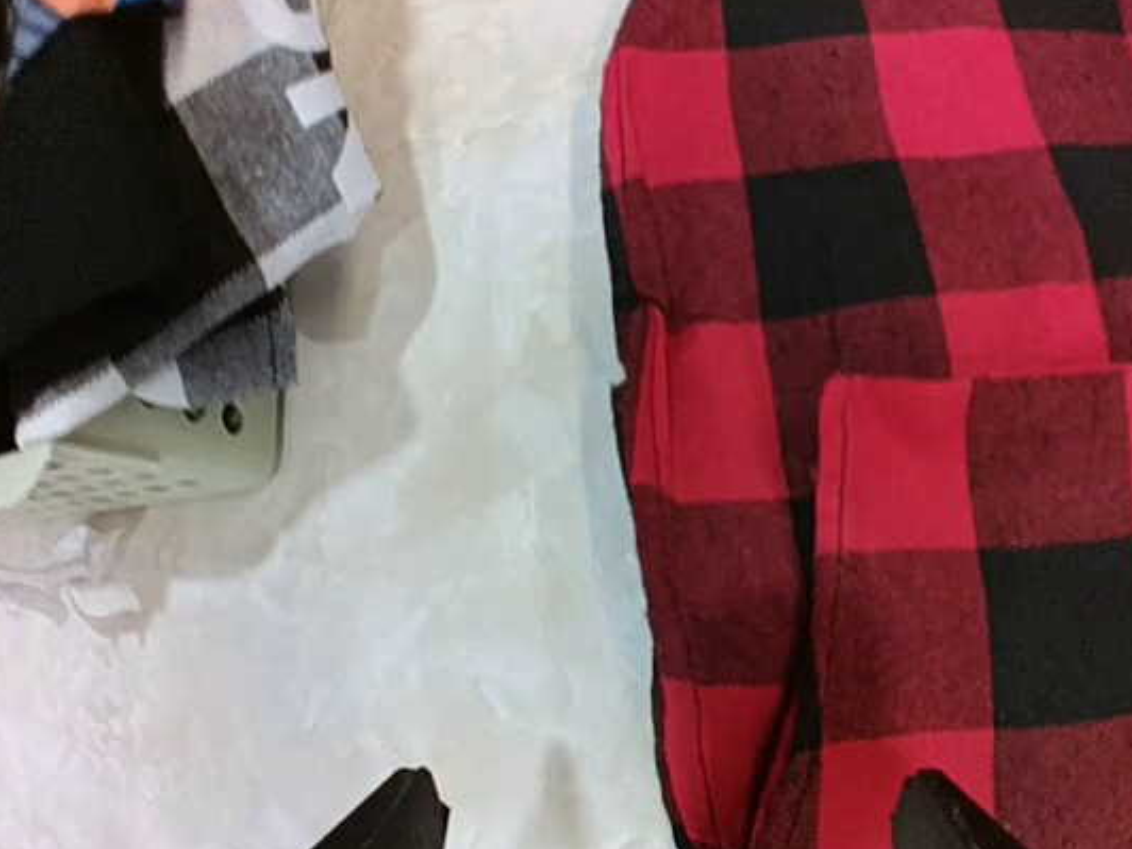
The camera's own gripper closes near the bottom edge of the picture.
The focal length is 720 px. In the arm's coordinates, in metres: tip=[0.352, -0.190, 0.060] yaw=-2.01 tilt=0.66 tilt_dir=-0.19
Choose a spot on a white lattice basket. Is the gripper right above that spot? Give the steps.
White lattice basket: at (143, 456)
Spot straight below the gripper: (712, 742)
Offset right in the image: about -0.121 m
Offset up in the image: about 0.055 m
Image right, in the arm's axes = (cos(yaw), sin(yaw)) = (cos(-2.01), sin(-2.01)) = (-0.425, -0.905)
Image up, in the arm's axes = (-sin(yaw), cos(yaw)) = (0.905, -0.425)
Move = offset right * image right + offset up * image up = -0.121 * (-0.425, -0.905) + 0.055 * (0.905, -0.425) = (0.101, 0.086) m
New position = tip + move = (0.352, -0.190) + (0.101, 0.086) = (0.453, -0.104) m
Length of the move = sqrt(0.101^2 + 0.086^2) = 0.133 m
Lined up (within 0.02 m)? 0.133 >= 0.02, so no
